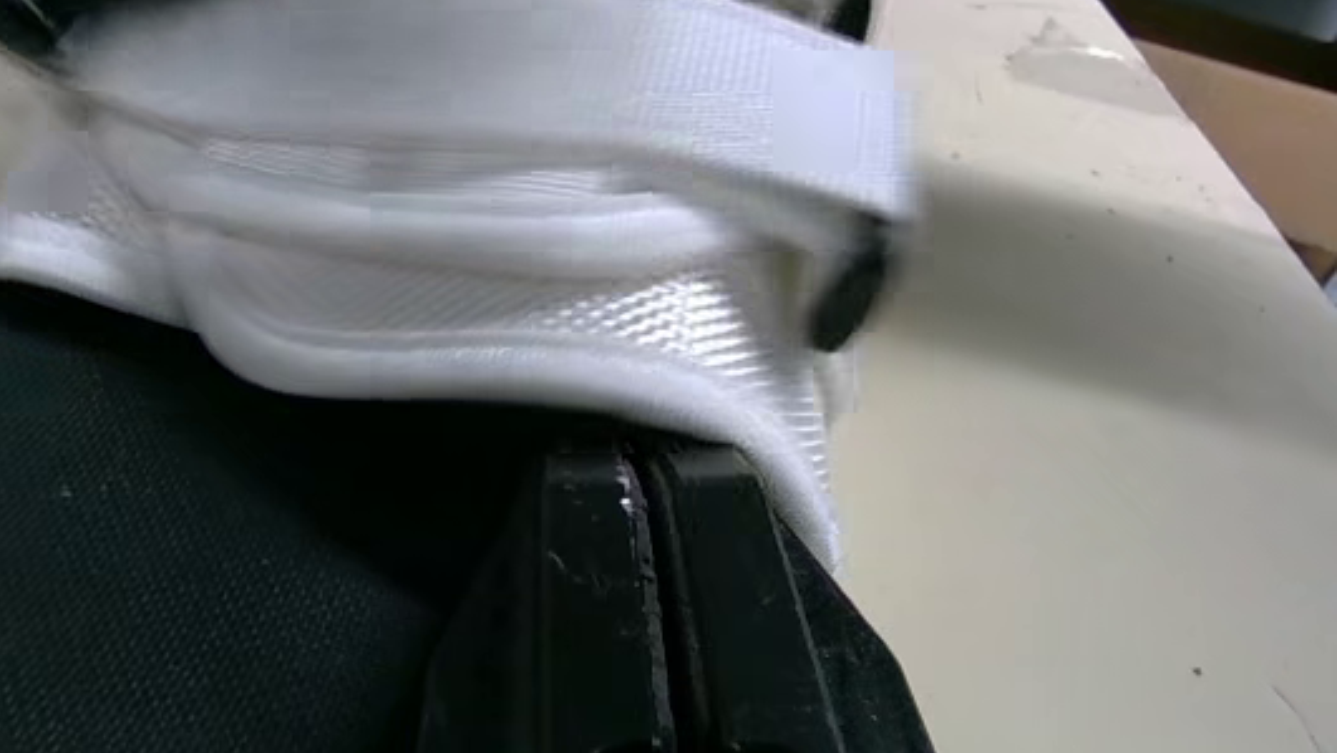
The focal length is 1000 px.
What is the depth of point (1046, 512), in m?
0.151
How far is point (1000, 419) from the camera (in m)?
0.168
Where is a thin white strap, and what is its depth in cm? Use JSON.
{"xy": [764, 119], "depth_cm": 9.0}
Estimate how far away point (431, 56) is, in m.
0.098
